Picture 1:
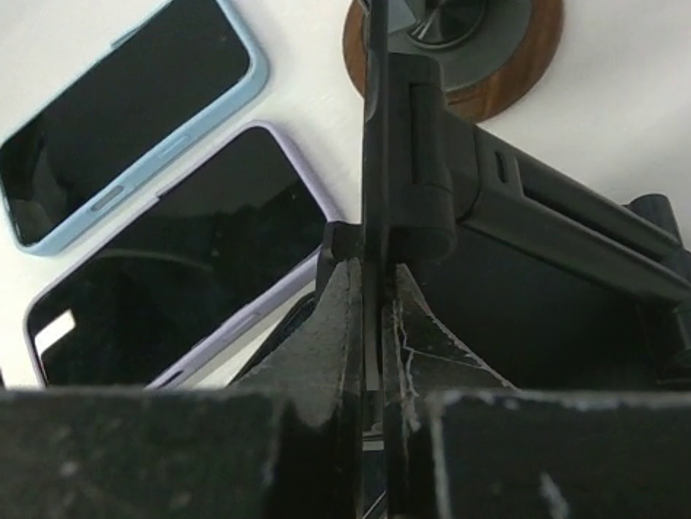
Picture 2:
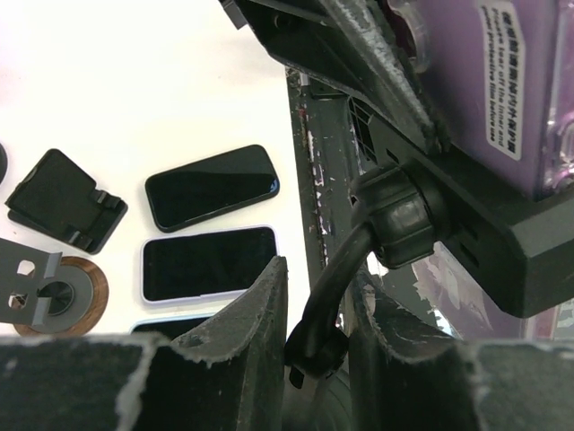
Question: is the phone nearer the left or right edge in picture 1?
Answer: left

